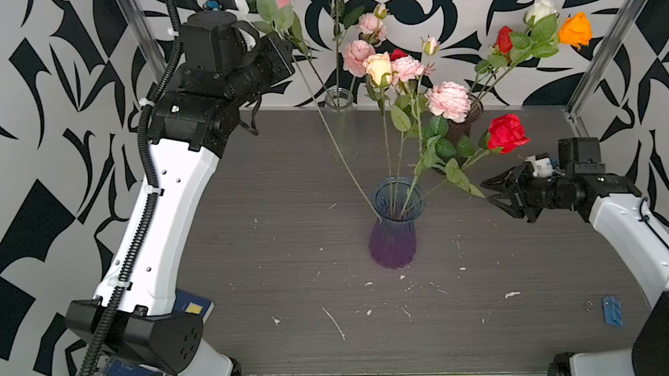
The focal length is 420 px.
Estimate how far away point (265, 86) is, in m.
0.605
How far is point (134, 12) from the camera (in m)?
1.015
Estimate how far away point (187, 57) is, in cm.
48.8
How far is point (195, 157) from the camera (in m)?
0.453
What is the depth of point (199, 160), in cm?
45.3
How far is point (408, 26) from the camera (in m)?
1.077
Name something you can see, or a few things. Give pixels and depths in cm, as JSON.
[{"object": "clear glass vase", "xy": [340, 121], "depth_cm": 104.7}]
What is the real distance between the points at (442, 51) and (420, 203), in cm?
53.9
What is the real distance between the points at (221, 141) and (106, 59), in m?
0.638
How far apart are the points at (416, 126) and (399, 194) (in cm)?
14.2
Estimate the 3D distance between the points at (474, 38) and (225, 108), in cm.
82.1
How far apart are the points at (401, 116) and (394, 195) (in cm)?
16.0
